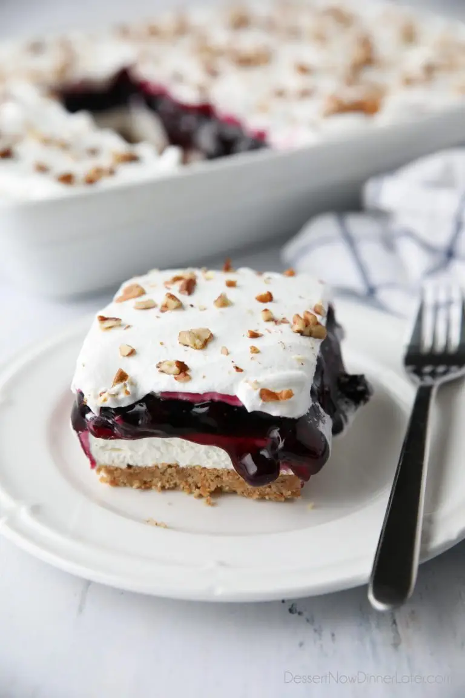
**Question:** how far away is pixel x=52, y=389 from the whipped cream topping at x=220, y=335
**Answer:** approximately 77 mm

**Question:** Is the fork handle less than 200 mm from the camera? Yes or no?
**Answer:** no

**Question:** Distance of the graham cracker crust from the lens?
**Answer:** approximately 384 mm

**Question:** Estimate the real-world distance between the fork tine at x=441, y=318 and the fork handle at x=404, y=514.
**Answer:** approximately 125 mm

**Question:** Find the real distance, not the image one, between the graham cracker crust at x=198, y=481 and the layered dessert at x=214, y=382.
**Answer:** approximately 37 mm

